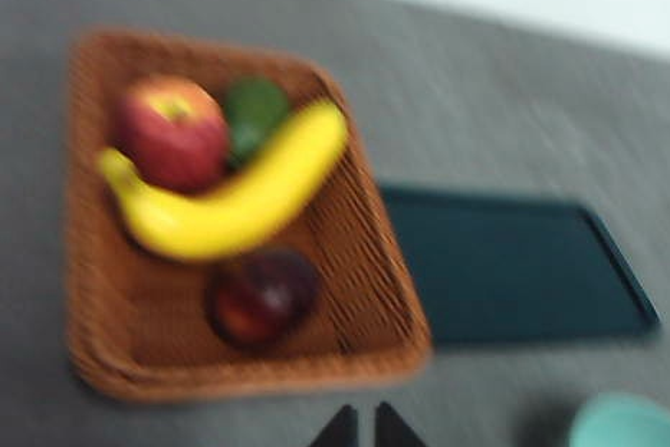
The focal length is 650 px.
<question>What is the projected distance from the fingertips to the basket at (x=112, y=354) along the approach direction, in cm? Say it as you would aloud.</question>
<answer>seventeen centimetres</answer>
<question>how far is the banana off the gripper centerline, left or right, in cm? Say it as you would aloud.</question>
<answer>left eight centimetres</answer>
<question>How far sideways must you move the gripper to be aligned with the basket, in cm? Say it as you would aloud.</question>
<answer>left twelve centimetres</answer>
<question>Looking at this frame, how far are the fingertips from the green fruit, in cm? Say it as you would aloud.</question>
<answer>thirty-seven centimetres</answer>
